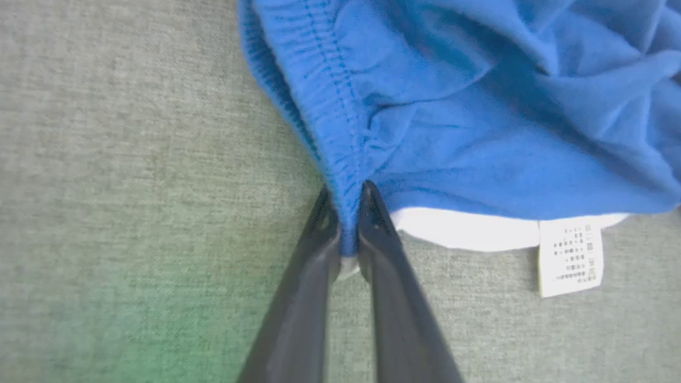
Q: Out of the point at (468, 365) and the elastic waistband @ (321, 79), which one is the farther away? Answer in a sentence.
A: Comparing the elastic waistband @ (321, 79) and the point at (468, 365), the more distant object is the point at (468, 365).
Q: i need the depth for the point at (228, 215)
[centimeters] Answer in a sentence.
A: The distance from the camera to the point at (228, 215) is 9.1 centimeters.
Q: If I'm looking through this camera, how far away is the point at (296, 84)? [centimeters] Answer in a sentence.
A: Along the camera's viewing axis, the point at (296, 84) is 8.4 centimeters out.
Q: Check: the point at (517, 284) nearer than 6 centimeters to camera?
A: no
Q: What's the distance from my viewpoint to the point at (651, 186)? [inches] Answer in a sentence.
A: Measured from the camera, the point at (651, 186) is 4.7 inches away.
